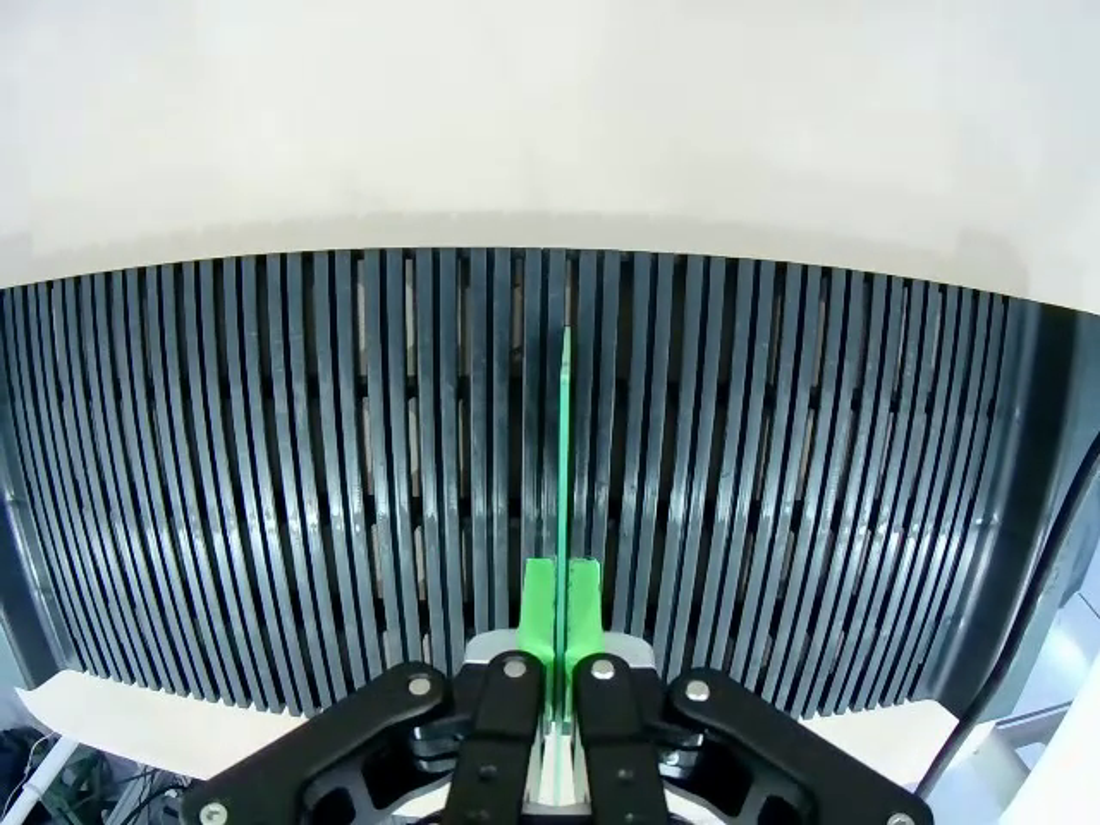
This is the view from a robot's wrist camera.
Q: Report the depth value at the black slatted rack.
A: It's 195 mm away.
